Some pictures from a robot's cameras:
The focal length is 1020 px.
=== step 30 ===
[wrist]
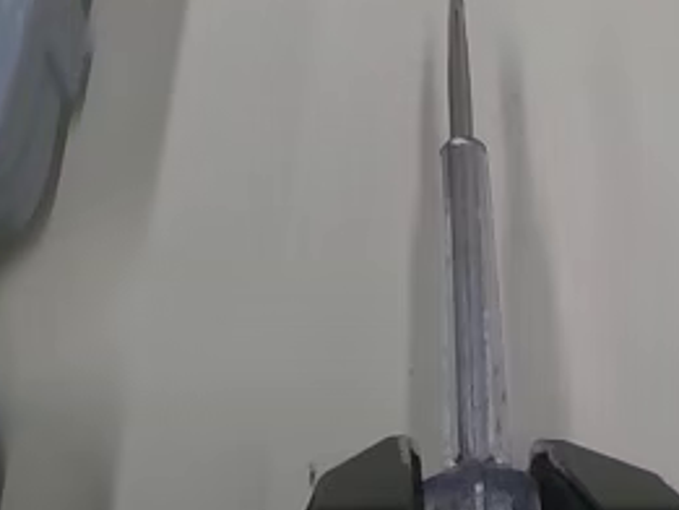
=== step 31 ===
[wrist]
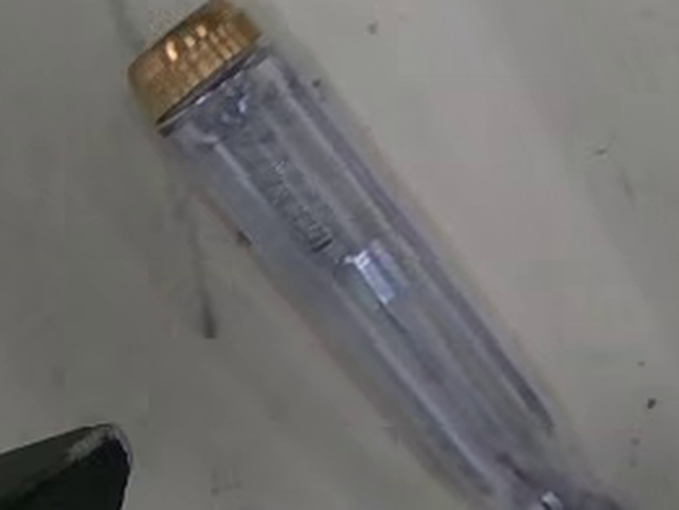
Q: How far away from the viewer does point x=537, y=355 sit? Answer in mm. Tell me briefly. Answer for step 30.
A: Point x=537, y=355 lies at roughly 118 mm from the camera.
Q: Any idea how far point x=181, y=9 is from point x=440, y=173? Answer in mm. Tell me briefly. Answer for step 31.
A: Between point x=181, y=9 and point x=440, y=173, the distance is 29 mm.
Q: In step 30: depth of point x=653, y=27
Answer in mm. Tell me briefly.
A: From the lens, point x=653, y=27 is about 138 mm away.
